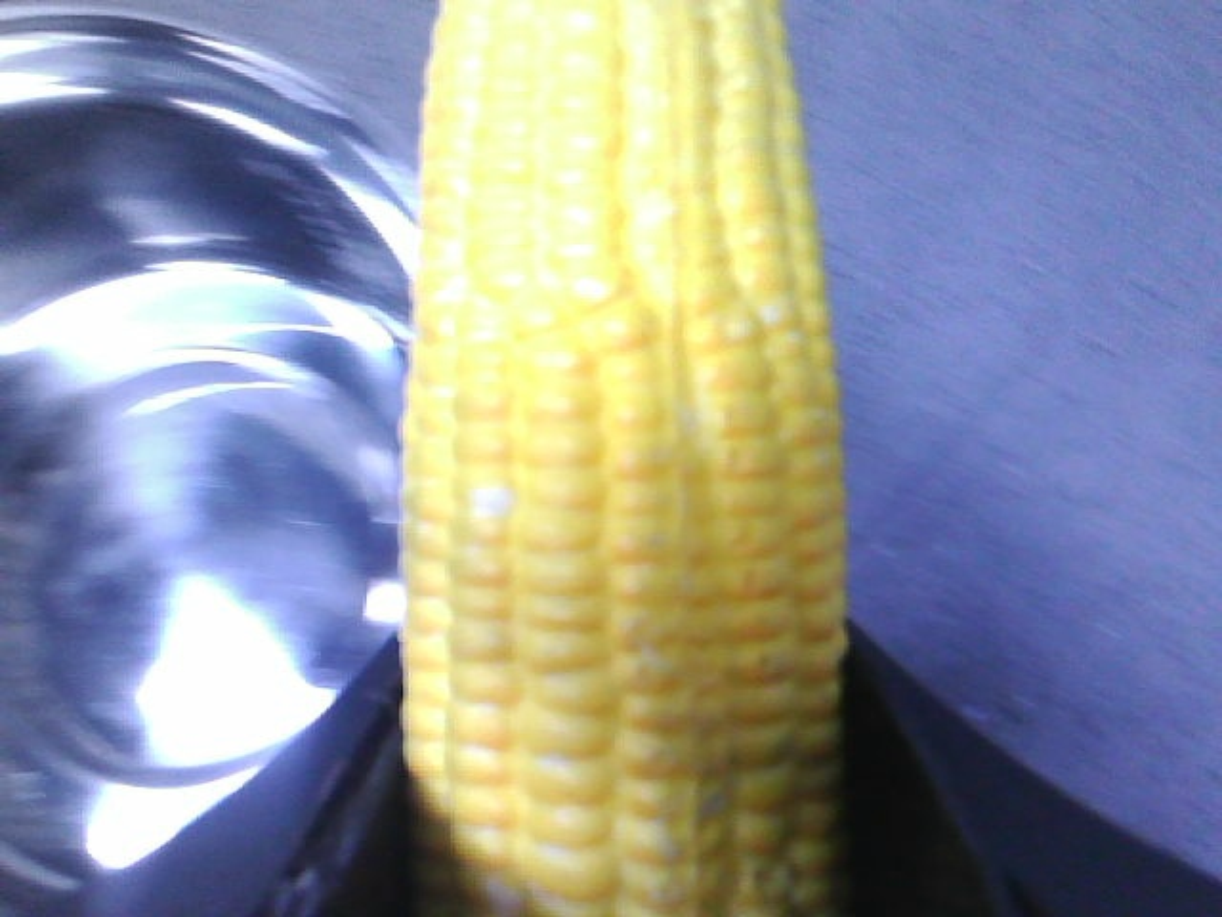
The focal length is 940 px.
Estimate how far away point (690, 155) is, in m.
0.086
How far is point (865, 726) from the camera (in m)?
0.085
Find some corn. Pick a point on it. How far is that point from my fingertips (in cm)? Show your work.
Where the fingertips would meet: pixel (629, 694), depth ≈ 11.7 cm
Corn: pixel (625, 497), depth ≈ 7.9 cm
Forward = object depth − fingertip depth = 7.9 − 11.7 = -3.8 cm
Right of the fingertips ≈ -0.1 cm
Down from the fingertips ≈ -2.7 cm
Total distance = √(forward² + right² + down²) = √((-3.8)² + (-0.1)² + (-2.7)²) = 4.7 cm
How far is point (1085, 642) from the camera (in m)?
0.313
